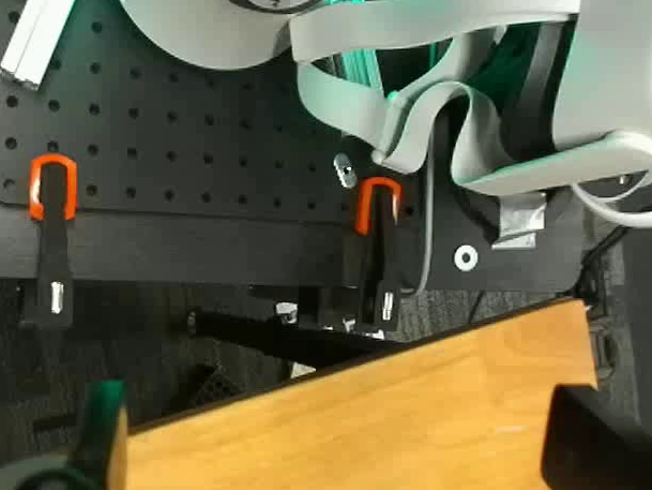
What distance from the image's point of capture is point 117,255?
512mm

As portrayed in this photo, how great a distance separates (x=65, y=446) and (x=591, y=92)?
1.306m

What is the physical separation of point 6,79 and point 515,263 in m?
0.406

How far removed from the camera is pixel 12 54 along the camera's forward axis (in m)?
0.456

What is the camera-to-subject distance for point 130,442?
0.532 m

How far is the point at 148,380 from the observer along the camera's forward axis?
60.56 inches

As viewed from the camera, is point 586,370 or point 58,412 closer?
point 586,370

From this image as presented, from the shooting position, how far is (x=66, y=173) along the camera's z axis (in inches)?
18.98

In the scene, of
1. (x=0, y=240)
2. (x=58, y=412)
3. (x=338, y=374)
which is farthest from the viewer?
(x=58, y=412)

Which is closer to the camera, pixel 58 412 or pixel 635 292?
pixel 58 412

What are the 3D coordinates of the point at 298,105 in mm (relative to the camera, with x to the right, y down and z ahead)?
(-21, -96, 558)

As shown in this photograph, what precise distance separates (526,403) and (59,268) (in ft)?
1.316

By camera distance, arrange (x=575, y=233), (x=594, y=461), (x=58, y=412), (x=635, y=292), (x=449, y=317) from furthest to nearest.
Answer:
1. (x=635, y=292)
2. (x=449, y=317)
3. (x=58, y=412)
4. (x=575, y=233)
5. (x=594, y=461)

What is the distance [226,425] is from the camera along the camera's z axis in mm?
562

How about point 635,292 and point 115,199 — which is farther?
point 635,292

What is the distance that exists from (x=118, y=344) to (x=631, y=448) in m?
1.459

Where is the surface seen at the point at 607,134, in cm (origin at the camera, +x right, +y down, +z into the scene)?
(14.2, -5.6, 44.3)

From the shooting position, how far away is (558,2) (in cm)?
44.1

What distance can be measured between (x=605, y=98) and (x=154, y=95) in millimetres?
265

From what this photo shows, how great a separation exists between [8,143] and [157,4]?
12.9 centimetres

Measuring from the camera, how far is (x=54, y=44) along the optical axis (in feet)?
1.530

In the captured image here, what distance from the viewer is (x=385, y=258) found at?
1.883 ft

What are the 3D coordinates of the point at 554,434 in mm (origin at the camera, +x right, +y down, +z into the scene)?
(45, 38, 166)
